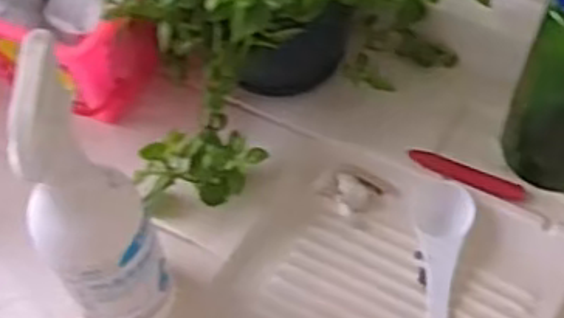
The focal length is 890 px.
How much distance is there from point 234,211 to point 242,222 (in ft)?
0.04

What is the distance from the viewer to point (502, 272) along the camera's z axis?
66.8 centimetres

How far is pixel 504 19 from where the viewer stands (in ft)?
2.33

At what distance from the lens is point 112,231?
0.56 meters

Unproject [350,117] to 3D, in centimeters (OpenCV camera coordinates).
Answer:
(5.9, -3.6, 75.6)

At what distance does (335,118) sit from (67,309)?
26.5cm

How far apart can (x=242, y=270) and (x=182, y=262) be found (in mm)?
46

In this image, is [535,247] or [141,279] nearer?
[141,279]

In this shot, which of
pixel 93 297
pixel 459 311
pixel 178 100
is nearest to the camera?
pixel 93 297

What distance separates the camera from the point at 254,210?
0.71 metres

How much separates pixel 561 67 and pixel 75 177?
1.107 ft

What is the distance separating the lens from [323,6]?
0.67 metres

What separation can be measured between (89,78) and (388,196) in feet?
0.83

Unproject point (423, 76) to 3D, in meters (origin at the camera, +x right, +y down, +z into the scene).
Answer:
(0.123, -0.071, 0.768)

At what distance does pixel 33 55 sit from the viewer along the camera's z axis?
1.669 feet

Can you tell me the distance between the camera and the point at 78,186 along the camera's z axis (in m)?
0.52

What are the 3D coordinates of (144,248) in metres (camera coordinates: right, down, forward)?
(-0.088, 0.059, 0.587)

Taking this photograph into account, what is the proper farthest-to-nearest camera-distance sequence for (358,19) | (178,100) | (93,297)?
1. (178,100)
2. (358,19)
3. (93,297)

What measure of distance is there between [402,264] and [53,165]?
0.967ft

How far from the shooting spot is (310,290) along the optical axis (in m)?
0.68

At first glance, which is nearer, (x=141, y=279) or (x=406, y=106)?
(x=141, y=279)

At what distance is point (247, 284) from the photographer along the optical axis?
68.0 centimetres
